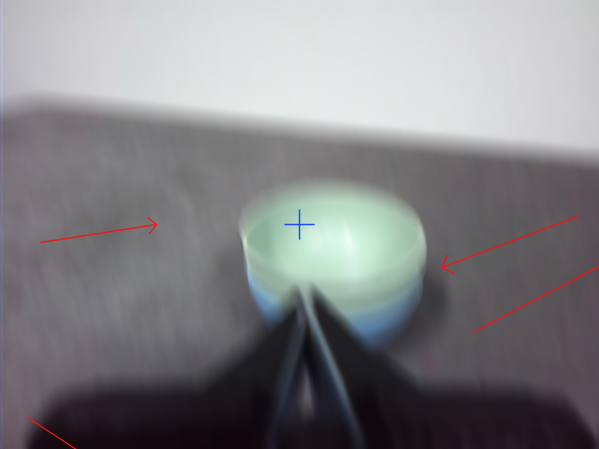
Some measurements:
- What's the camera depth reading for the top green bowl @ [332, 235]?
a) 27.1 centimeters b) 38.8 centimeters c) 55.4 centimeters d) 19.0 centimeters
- b
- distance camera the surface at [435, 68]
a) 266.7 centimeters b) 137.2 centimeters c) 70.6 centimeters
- c
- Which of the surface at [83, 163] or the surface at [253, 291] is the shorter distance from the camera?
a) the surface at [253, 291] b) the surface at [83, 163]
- a
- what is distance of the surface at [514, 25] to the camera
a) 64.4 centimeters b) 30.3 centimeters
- a
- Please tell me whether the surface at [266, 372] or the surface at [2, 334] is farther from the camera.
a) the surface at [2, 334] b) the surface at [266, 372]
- a
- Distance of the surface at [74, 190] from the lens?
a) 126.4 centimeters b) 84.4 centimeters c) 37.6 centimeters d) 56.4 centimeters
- d
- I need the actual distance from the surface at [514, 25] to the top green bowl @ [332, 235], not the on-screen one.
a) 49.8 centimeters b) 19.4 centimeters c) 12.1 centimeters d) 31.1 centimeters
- a
